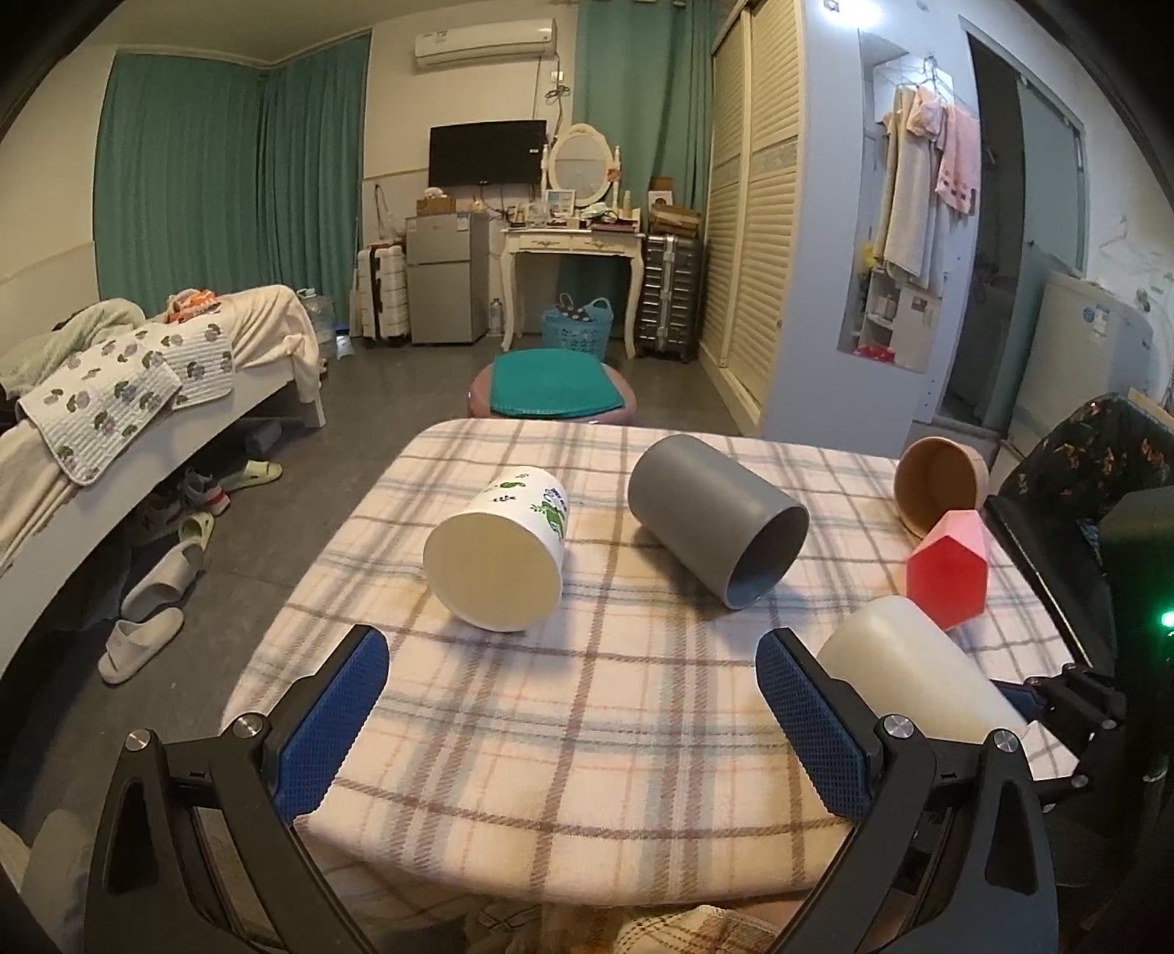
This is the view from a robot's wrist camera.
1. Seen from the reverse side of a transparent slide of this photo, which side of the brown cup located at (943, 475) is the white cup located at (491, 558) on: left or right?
Right
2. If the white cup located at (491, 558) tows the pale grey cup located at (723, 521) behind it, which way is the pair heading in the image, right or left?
Left
